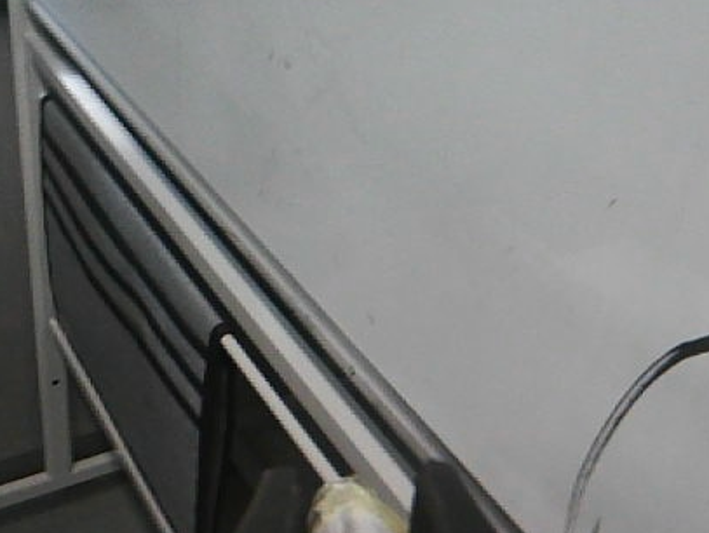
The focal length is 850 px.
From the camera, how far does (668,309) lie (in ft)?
0.928

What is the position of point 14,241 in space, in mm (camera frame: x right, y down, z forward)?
(-407, -30, 1032)

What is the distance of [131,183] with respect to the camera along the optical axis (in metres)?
0.688

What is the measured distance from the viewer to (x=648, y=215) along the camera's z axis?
0.282 m

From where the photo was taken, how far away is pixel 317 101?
441mm

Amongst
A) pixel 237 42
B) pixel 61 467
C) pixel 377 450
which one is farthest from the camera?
pixel 61 467

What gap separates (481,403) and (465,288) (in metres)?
0.053

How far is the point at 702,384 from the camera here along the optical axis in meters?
0.277

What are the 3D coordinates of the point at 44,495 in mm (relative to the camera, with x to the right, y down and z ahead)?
(-477, 353, 1310)

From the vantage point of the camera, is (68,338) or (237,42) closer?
(237,42)

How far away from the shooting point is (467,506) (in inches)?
3.87

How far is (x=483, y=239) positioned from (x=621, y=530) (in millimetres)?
126

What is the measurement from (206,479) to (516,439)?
0.410 m

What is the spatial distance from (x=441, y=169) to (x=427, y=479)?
0.273 meters

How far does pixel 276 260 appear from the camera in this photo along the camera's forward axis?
1.694ft

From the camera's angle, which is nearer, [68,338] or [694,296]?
[694,296]

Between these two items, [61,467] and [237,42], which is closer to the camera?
[237,42]

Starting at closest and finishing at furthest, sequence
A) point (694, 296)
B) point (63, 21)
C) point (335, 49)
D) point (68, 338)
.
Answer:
point (694, 296), point (335, 49), point (63, 21), point (68, 338)

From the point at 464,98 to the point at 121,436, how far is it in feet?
2.220

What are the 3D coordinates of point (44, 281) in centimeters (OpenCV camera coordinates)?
(-37.4, 1.8, 103.6)

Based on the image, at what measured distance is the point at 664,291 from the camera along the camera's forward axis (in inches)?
11.11

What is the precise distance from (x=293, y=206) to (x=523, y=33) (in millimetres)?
203

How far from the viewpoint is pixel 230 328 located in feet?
2.008
